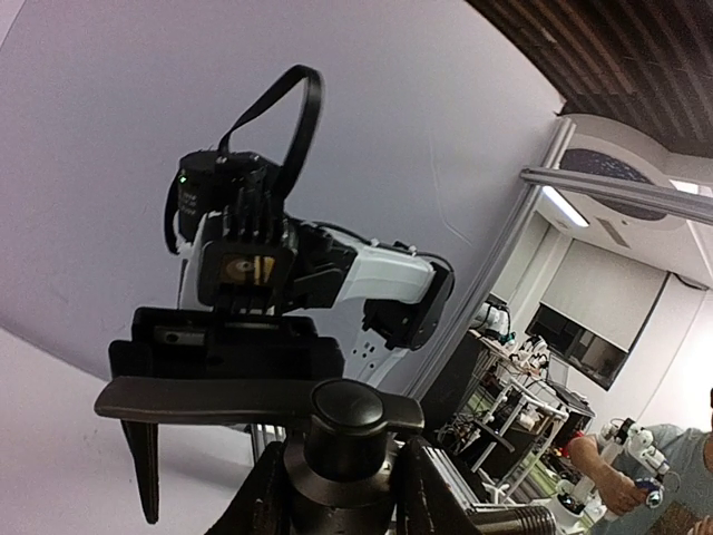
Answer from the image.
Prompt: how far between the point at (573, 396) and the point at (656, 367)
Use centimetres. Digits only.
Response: 233.3

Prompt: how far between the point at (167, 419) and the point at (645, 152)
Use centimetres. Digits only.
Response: 298.9

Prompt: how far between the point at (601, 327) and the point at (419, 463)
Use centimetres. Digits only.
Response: 559.6

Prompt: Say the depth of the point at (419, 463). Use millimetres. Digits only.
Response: 79

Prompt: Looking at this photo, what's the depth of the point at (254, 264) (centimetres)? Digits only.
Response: 13.7

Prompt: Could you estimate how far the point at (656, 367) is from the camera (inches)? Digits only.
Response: 132.4

